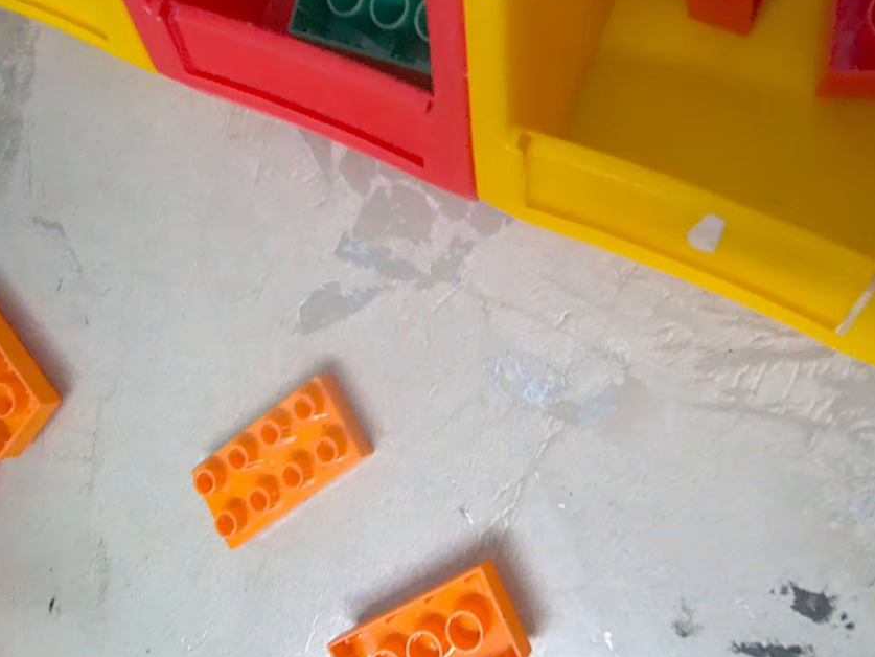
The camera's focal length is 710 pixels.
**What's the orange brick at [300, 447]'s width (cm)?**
3.0

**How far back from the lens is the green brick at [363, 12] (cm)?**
22.1

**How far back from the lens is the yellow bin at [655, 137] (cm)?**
21.6

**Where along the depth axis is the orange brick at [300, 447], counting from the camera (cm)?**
24.8

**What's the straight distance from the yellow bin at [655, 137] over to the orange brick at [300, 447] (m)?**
0.154

